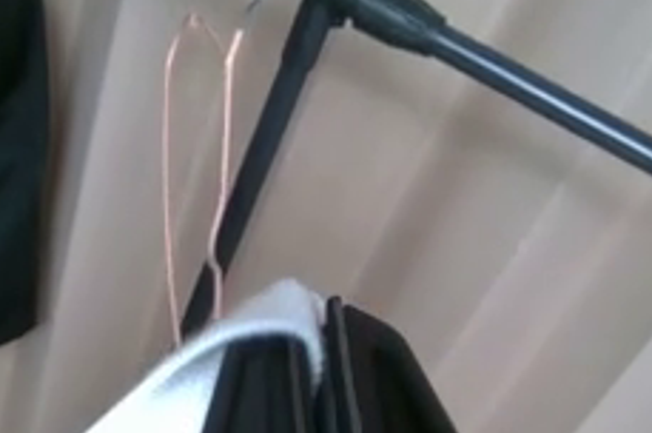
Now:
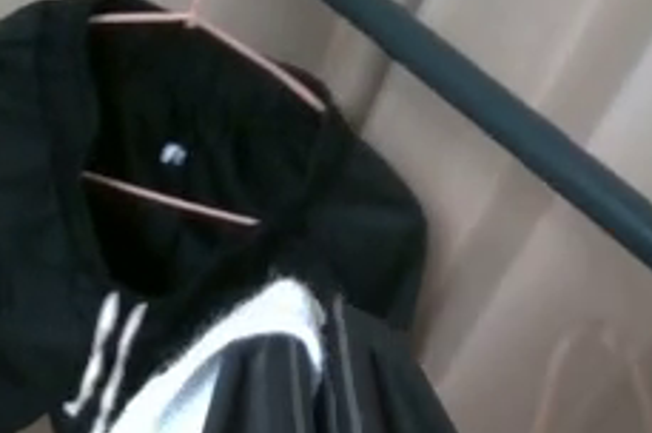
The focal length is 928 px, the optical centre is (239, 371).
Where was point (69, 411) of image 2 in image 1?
out of view
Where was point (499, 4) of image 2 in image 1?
out of view
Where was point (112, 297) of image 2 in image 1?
out of view
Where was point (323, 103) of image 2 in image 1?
out of view
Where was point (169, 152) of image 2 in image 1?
out of view
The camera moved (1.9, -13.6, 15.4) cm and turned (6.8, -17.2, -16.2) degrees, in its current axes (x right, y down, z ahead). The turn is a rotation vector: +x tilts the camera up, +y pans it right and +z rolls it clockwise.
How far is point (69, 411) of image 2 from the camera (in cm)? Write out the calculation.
Match in image 1: out of view, so can't triangulate
Estimated depth: about 76.2 cm
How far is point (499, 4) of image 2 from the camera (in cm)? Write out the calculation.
Match in image 1: out of view, so can't triangulate
Estimated depth: about 71.3 cm
